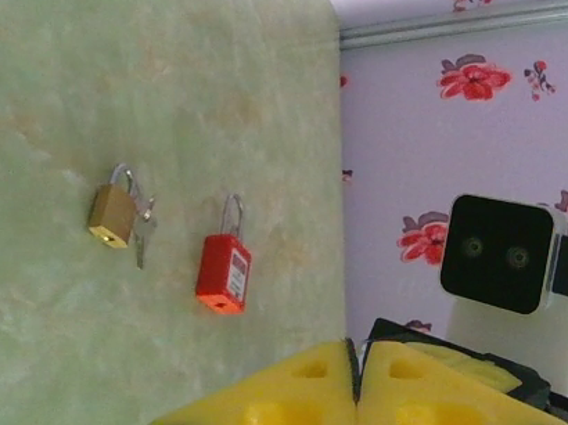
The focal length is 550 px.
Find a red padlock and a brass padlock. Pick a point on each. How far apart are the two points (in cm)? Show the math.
Red padlock: at (223, 274), depth ~ 36.7 cm
Brass padlock: at (112, 212), depth ~ 27.1 cm
Gap in the image plane ~ 5.9 cm
Depth gap = 36.7 - 27.1 = 9.6 cm
Total distance = sqrt(gap in the image plane**2 + depth gap**2) = sqrt(5.9**2 + 9.6**2) = 11.3 cm
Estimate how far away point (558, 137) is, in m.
0.846
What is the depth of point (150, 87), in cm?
33.3
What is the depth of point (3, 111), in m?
0.221
